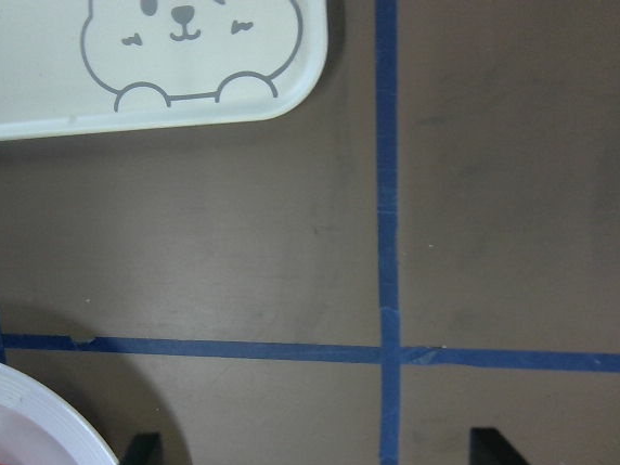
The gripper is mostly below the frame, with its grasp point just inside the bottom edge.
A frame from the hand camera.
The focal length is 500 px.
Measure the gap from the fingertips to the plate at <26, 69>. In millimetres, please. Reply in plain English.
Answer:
243 mm from the fingertips.
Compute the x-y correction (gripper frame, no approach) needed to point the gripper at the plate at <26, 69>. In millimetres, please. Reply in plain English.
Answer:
It's 146 mm left and 150 mm up in the gripper's frame.
